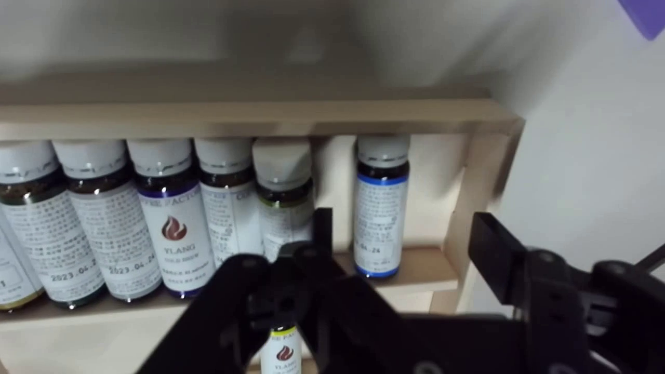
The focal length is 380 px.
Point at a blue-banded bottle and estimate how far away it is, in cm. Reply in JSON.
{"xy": [382, 218], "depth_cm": 16.6}
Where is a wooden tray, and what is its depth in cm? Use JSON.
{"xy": [447, 111], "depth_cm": 15.1}
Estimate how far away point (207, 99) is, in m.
0.16
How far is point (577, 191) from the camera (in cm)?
21.6
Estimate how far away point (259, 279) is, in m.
0.11
